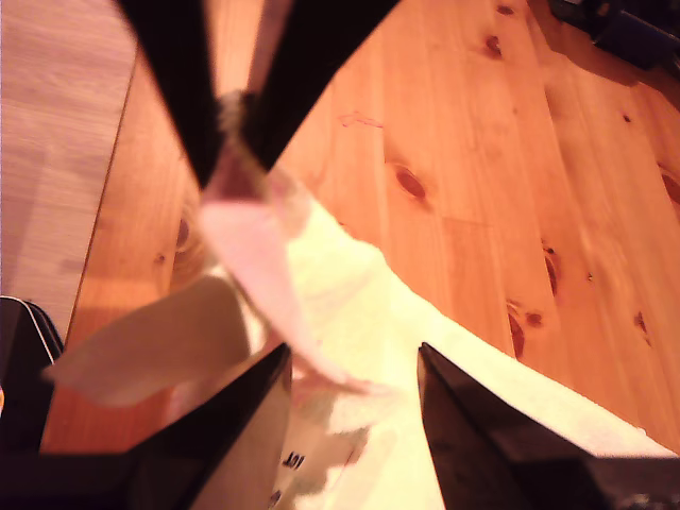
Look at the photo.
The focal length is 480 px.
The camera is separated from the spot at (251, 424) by 93 mm.
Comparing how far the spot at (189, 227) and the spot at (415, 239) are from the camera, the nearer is the spot at (189, 227).
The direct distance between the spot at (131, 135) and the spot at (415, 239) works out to 198 mm.
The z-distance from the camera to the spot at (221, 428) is 86 mm.
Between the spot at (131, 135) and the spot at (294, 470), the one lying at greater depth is the spot at (131, 135).
